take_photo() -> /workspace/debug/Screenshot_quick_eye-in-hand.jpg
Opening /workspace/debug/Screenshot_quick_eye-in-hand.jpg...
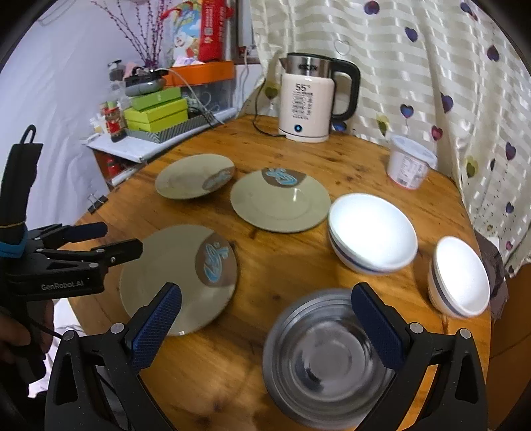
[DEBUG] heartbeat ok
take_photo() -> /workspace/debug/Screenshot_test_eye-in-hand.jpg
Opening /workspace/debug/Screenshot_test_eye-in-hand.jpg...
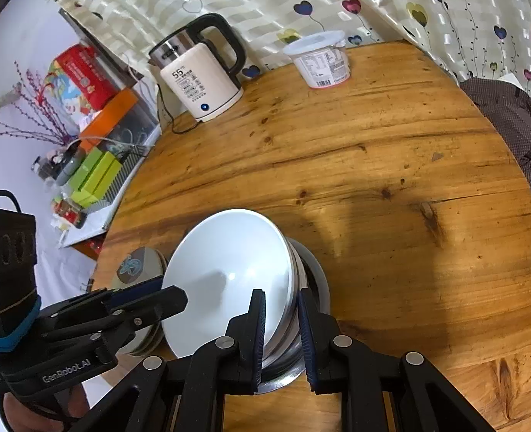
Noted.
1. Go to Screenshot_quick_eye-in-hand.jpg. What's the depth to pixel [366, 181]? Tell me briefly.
Looks like 38 centimetres.
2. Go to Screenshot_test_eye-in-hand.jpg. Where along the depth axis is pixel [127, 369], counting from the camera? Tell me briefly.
Approximately 24 centimetres.
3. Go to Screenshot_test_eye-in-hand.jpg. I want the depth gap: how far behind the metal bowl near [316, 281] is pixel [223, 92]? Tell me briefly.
Looks like 35 centimetres.
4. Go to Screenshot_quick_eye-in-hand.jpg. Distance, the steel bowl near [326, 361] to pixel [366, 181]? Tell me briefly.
Around 35 centimetres.
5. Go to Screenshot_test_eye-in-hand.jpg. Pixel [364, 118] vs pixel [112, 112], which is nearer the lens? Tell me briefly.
I'd say pixel [364, 118].
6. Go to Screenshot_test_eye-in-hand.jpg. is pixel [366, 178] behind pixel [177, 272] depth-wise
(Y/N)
Y.
